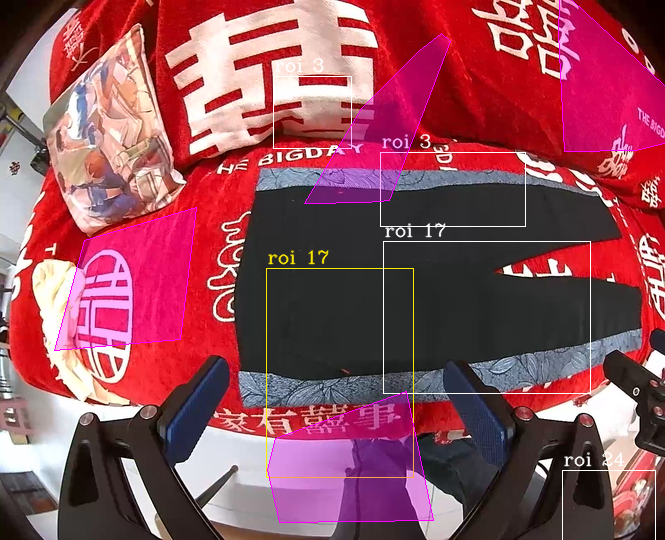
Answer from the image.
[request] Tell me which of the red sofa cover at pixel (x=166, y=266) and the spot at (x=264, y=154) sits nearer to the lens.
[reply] the red sofa cover at pixel (x=166, y=266)
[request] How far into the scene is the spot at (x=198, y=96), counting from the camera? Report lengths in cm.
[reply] approximately 31.0 cm
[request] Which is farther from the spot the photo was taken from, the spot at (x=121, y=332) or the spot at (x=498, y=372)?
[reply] the spot at (x=121, y=332)
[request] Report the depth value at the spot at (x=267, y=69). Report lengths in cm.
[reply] approximately 29.6 cm
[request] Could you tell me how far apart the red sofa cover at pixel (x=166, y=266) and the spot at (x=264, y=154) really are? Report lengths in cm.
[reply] approximately 26.7 cm
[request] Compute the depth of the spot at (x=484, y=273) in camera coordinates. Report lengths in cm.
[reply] approximately 31.4 cm
